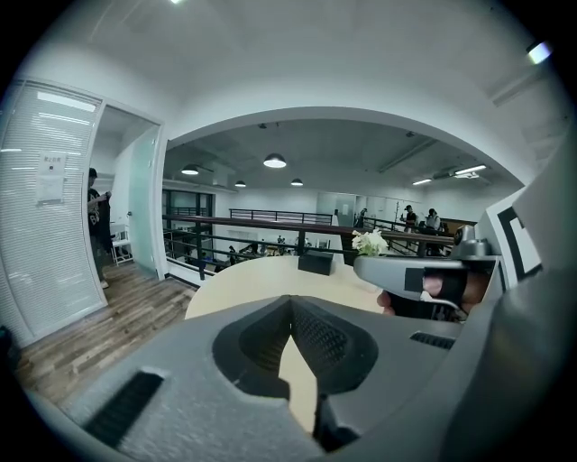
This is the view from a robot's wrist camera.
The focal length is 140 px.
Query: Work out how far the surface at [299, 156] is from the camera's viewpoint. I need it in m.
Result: 5.039 meters.
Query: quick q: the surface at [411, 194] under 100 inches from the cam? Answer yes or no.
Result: No.
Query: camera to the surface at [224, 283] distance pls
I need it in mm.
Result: 612 millimeters.
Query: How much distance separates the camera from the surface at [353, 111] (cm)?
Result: 99.2 centimeters.
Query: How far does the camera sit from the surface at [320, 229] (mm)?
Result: 1214 millimeters.
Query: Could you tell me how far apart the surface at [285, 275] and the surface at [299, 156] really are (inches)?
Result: 210.2 inches.
